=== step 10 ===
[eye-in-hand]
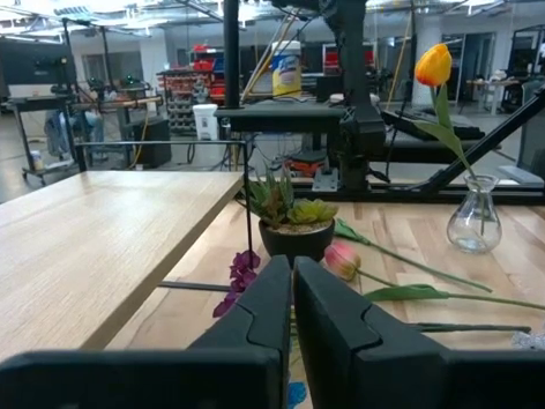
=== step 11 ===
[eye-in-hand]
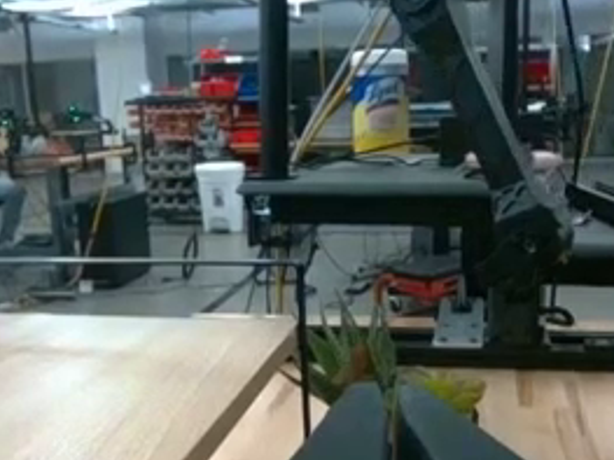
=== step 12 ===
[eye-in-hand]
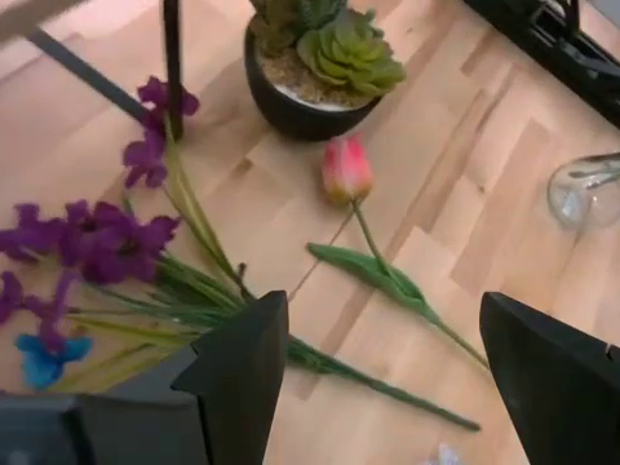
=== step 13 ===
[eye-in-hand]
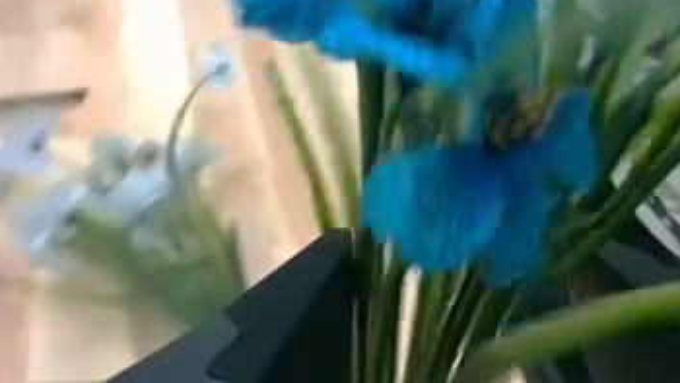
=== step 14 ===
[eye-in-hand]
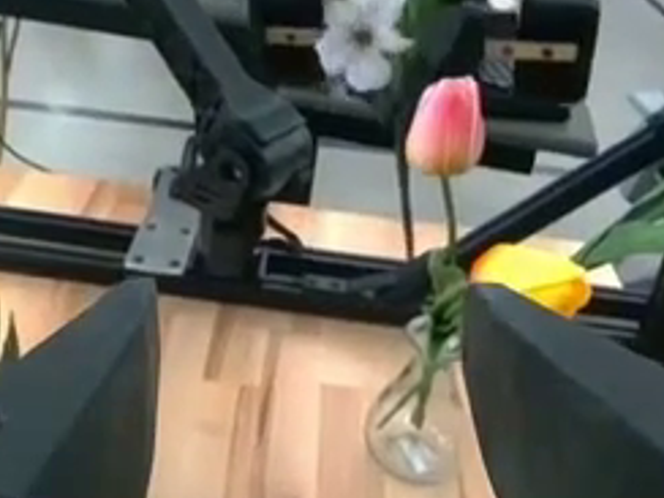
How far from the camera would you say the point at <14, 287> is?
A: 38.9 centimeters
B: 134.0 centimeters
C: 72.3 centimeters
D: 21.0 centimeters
C: 72.3 centimeters
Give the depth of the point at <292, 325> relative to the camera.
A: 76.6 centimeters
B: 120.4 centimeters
A: 76.6 centimeters
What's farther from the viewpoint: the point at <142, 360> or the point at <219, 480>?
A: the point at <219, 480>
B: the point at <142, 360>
A: the point at <219, 480>
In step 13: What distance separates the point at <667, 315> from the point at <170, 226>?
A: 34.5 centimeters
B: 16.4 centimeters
A: 34.5 centimeters
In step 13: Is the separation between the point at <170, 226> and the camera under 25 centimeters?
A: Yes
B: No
B: No
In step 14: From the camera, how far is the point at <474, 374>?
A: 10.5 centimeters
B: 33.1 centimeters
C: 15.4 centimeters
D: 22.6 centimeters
A: 10.5 centimeters
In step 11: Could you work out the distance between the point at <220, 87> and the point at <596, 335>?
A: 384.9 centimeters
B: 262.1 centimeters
A: 384.9 centimeters
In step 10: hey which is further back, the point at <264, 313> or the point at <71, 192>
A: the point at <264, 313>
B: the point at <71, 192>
B: the point at <71, 192>
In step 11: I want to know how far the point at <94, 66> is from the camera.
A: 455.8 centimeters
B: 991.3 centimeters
A: 455.8 centimeters
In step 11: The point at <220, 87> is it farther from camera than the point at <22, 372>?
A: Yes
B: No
A: Yes
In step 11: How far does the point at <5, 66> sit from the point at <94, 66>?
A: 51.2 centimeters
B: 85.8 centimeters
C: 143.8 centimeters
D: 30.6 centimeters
A: 51.2 centimeters
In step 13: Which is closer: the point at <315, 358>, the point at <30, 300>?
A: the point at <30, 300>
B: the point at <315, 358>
B: the point at <315, 358>
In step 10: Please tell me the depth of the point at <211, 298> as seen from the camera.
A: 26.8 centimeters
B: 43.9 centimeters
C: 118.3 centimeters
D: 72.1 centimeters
B: 43.9 centimeters
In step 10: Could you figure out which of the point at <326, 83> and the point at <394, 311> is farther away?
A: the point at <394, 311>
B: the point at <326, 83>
B: the point at <326, 83>
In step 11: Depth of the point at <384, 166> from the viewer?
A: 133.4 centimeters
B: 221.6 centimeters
A: 133.4 centimeters
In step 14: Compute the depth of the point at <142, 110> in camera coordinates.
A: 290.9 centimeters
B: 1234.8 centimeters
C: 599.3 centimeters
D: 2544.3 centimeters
A: 290.9 centimeters
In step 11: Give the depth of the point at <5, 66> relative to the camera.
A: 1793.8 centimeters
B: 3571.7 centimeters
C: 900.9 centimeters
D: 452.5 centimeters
D: 452.5 centimeters
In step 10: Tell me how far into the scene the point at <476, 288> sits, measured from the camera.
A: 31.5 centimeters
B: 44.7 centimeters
B: 44.7 centimeters
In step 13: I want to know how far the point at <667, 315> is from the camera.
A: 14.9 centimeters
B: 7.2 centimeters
B: 7.2 centimeters
